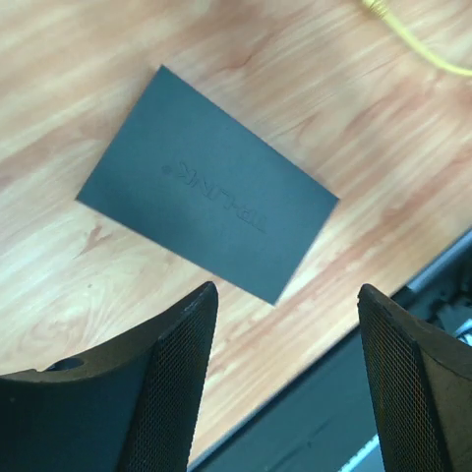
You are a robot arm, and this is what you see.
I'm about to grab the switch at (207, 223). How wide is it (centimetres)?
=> Just about 9.8 centimetres.
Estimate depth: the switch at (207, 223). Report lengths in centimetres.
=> It's about 26.6 centimetres away.
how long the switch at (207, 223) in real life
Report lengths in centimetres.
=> About 15.5 centimetres.
